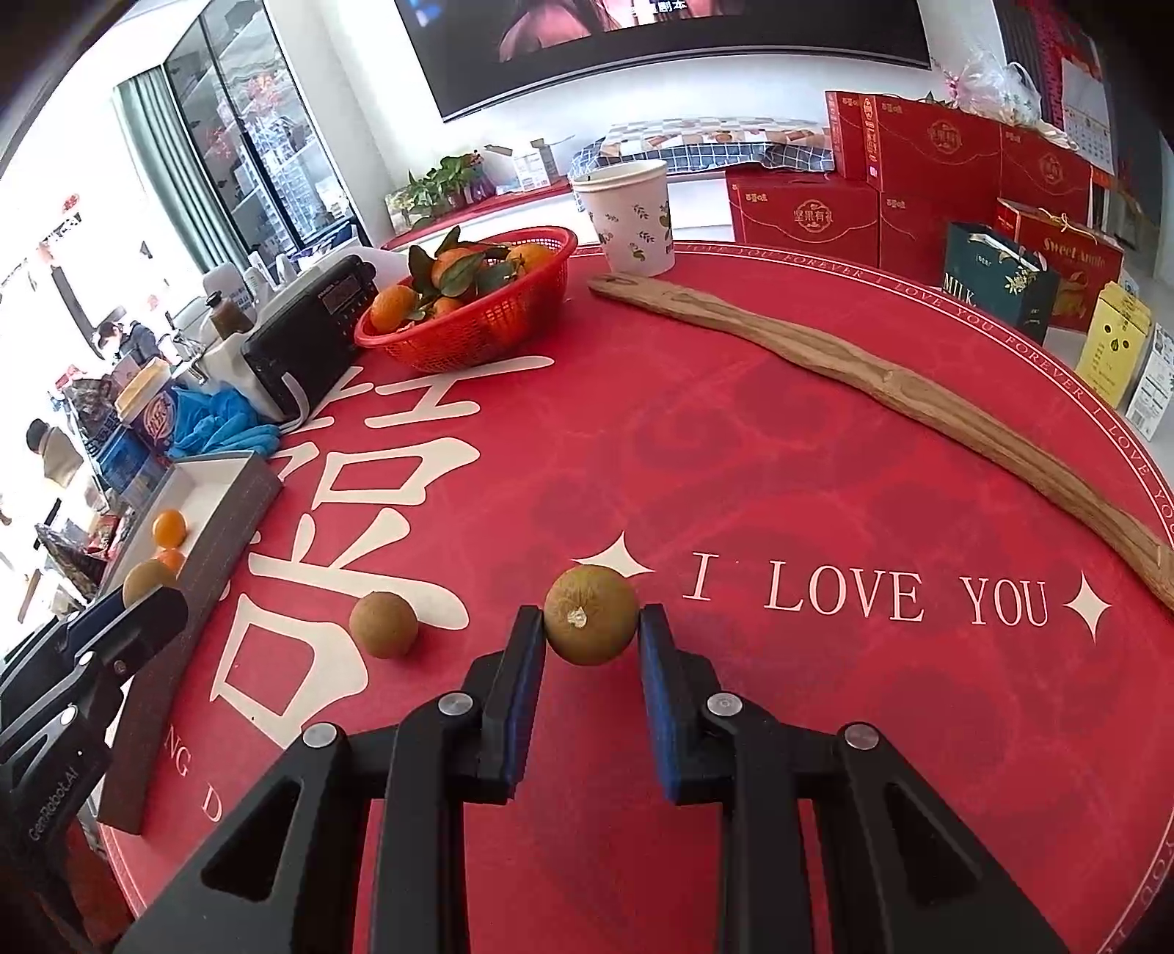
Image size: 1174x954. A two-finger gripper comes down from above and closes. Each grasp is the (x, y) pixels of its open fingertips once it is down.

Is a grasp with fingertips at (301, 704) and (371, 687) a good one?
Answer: No

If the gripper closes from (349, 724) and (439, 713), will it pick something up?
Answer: No

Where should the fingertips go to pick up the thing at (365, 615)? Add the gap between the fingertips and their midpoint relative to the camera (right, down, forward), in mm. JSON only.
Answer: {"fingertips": [[362, 680], [428, 583]], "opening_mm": 48, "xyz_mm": [-76, 50, 158]}

